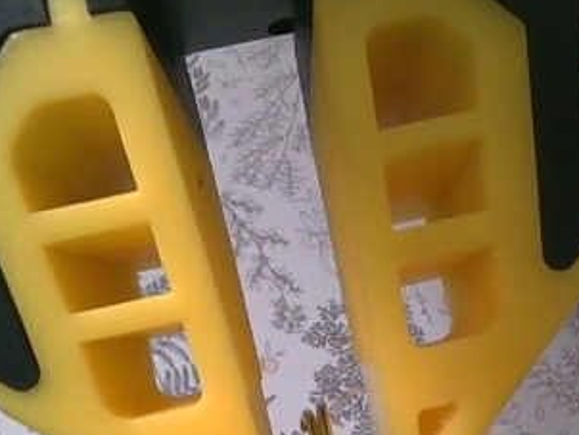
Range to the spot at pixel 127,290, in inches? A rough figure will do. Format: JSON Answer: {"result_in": 4}
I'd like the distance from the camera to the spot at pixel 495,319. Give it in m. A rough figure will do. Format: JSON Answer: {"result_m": 0.08}
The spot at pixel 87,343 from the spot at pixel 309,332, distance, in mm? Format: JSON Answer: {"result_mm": 292}
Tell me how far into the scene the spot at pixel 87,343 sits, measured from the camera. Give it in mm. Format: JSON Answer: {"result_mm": 81}
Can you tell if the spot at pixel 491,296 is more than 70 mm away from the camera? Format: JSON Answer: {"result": true}
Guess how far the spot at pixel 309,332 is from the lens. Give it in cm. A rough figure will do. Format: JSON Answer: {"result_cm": 37}
